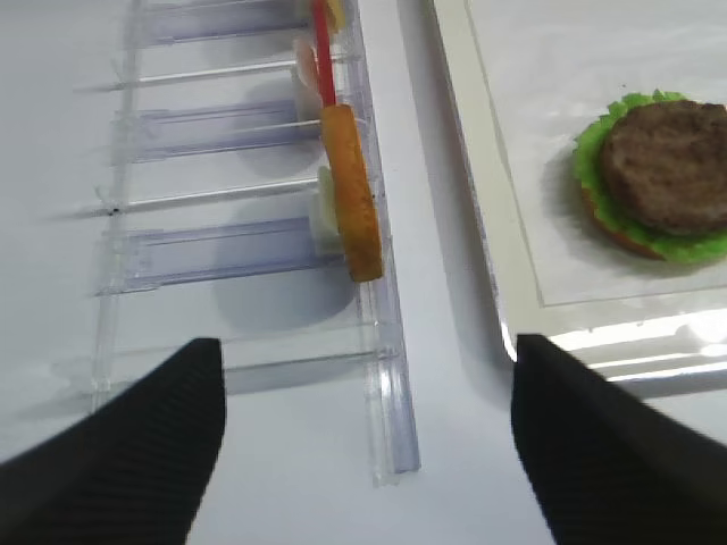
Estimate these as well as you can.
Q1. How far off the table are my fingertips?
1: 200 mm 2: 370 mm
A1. 1

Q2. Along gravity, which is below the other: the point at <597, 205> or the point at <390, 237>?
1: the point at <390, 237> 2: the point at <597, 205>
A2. 1

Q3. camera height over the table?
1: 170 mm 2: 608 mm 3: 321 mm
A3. 3

